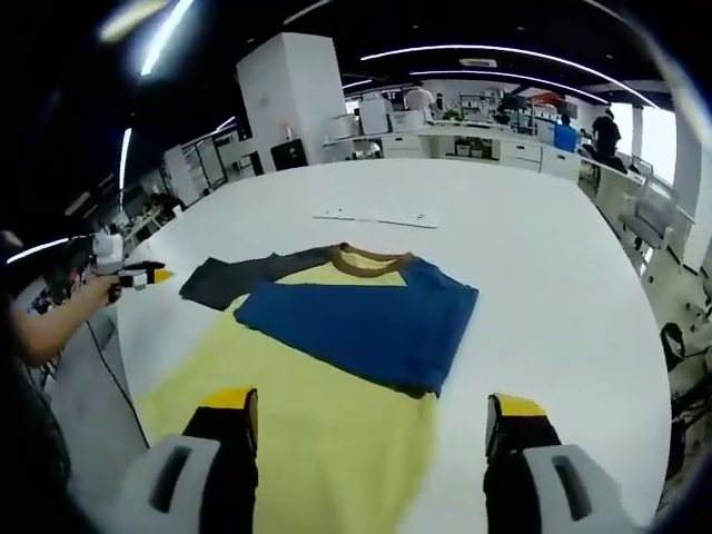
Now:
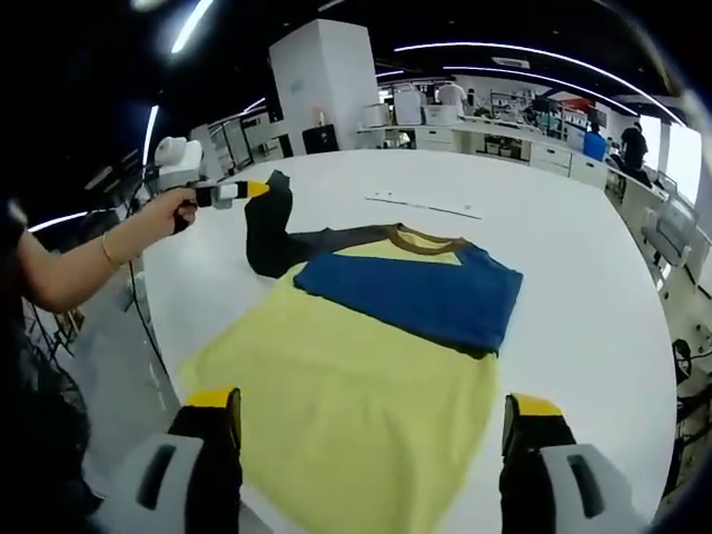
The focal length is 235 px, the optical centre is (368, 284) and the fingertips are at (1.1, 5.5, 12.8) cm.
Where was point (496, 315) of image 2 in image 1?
[440, 344]
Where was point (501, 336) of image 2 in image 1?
[444, 370]
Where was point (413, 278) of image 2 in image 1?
[351, 305]
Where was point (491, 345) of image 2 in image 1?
[430, 383]
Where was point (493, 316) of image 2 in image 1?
[436, 346]
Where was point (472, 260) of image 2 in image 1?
[418, 279]
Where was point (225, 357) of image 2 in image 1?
[177, 394]
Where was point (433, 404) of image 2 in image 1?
[364, 451]
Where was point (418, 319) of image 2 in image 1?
[352, 354]
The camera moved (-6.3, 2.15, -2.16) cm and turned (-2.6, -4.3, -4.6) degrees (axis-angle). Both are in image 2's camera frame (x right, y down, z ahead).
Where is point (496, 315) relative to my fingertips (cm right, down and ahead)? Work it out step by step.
Same point in image 1: (440, 344)
Lens distortion: too large to triangulate
Depth: about 24.5 cm
Right of the camera: about 15.0 cm
Down from the camera: about 3.6 cm
Offset = (right, down, depth) - fingertips = (15.0, 3.6, 24.5) - (1.1, 5.5, 12.8) = (13.9, -1.9, 11.7) cm
Would closing now pinch that exact spot? no
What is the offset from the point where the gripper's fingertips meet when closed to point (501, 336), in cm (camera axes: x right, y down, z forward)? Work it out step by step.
Same point in image 1: (444, 370)
Lens distortion: too large to triangulate
Depth: about 22.3 cm
Right of the camera: about 14.5 cm
Down from the camera: about 5.6 cm
Offset = (right, down, depth) - fingertips = (14.5, 5.6, 22.3) - (1.1, 5.5, 12.8) = (13.4, 0.1, 9.5) cm
Would closing now pinch that exact spot? no
